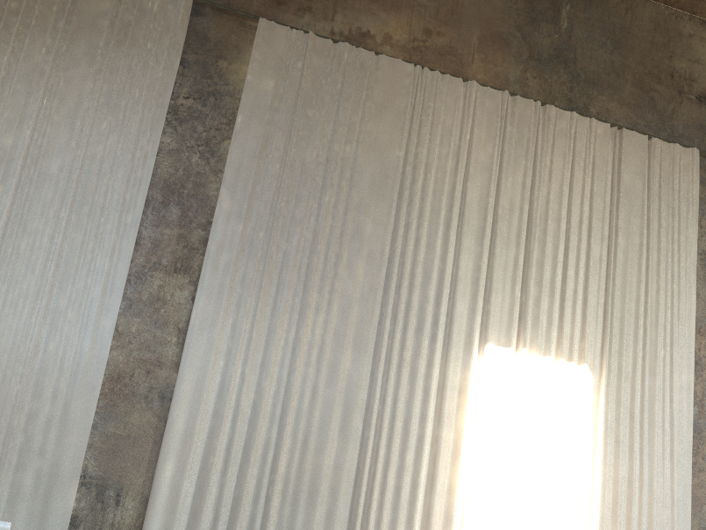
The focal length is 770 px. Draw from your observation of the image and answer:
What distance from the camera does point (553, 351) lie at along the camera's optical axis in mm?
11490

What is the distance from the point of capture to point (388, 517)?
32.8 ft

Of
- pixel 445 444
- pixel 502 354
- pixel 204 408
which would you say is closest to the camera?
pixel 204 408

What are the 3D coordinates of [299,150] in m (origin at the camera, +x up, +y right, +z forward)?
(1.65, -0.77, 11.46)

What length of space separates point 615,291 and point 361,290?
4117mm

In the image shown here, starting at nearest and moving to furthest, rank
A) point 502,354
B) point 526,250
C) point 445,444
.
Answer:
point 445,444 < point 502,354 < point 526,250

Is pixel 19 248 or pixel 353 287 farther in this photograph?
pixel 353 287

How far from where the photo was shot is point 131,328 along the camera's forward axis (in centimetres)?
1013

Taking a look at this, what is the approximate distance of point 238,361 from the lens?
1015 cm

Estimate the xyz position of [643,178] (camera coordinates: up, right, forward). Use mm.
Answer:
(1419, 4812, 12911)

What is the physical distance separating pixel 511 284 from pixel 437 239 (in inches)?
52.6

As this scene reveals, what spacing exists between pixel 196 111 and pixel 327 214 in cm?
241

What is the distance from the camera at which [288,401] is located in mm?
10116

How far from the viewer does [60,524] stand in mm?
9017

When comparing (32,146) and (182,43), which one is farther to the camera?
(182,43)

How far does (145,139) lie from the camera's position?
10887mm

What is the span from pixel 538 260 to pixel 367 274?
279 centimetres

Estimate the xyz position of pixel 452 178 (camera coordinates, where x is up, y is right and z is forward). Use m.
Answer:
(1.31, 1.52, 11.97)

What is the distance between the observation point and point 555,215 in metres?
12.2

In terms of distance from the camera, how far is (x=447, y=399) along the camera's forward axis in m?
10.7

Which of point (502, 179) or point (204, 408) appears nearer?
point (204, 408)

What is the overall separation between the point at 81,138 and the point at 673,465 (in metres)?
9.73

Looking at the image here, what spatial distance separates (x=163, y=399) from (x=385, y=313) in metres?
3.25
